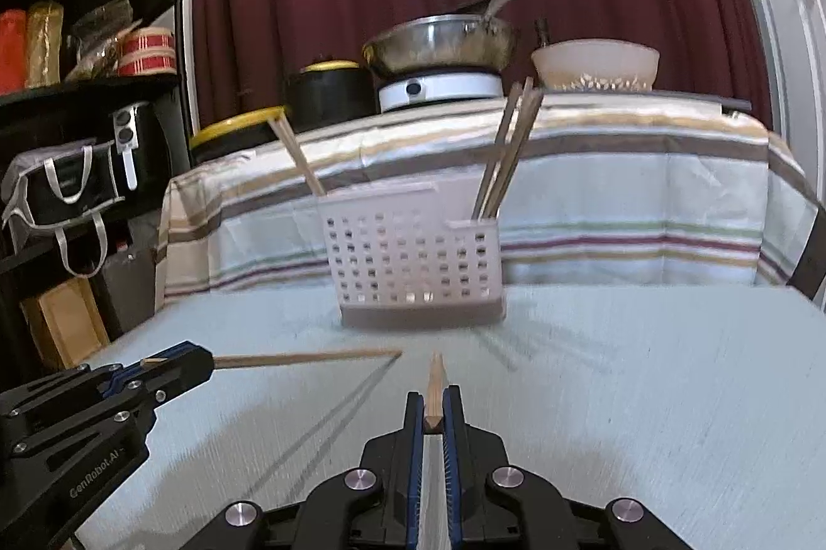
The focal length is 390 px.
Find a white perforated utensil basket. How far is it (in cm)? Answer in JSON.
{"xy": [407, 252], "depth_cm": 37.0}
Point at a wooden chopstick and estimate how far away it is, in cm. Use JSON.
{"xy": [530, 107], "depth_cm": 25.5}
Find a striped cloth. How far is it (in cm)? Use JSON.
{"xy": [652, 190], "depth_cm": 44.5}
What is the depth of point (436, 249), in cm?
36.4
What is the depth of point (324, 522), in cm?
6.3
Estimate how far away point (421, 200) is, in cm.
34.4
